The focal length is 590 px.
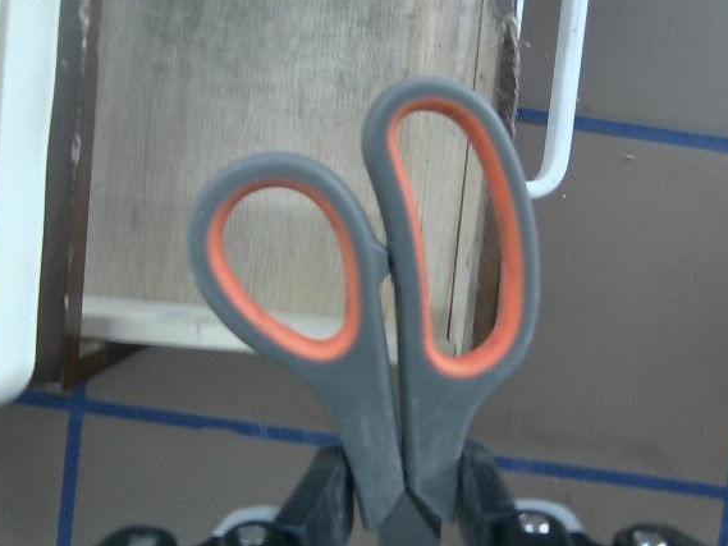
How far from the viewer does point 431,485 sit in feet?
0.48

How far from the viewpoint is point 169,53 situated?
27.8 centimetres

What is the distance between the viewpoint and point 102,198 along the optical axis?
282 mm

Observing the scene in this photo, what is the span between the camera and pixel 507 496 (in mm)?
127

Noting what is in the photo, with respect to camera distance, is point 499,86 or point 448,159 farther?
point 448,159

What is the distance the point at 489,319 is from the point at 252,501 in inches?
10.87

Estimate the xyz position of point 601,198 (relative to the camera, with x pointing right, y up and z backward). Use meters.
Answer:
(0.166, 0.052, -0.417)

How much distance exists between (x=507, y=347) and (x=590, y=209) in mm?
302

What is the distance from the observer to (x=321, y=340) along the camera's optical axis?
14.0cm

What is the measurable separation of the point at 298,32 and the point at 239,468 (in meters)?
0.30

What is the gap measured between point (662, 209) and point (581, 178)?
6.1 cm

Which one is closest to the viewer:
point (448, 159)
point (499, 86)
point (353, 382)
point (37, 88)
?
point (353, 382)

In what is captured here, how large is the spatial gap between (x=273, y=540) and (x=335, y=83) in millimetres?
225

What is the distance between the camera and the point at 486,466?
142 mm

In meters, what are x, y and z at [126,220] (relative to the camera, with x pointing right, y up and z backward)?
(-0.115, 0.025, -0.284)

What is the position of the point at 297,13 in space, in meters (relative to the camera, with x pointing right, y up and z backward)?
(-0.032, 0.124, -0.281)

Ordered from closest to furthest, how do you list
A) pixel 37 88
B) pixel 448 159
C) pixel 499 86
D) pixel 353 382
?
1. pixel 353 382
2. pixel 37 88
3. pixel 499 86
4. pixel 448 159

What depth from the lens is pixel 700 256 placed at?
16.57 inches

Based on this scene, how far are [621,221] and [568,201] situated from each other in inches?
1.56

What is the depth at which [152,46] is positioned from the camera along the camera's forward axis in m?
0.28

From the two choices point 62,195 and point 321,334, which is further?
point 321,334

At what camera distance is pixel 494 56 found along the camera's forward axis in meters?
0.23

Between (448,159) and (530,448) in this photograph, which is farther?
(530,448)
